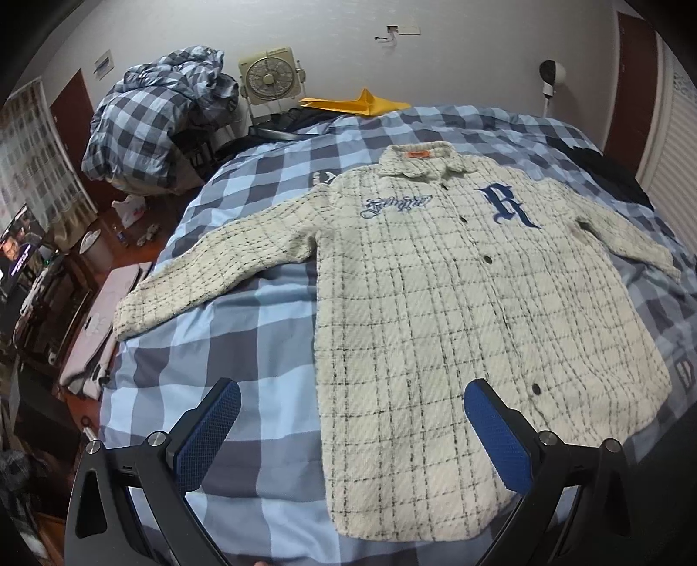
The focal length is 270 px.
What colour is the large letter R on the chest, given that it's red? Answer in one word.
Blue
Find the depth of the shirt @ (458,305). Report lengths in inches.
12.6
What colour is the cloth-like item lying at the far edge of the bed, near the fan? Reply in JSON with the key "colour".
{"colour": "yellow"}
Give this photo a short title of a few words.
Shirt laid out on a bed
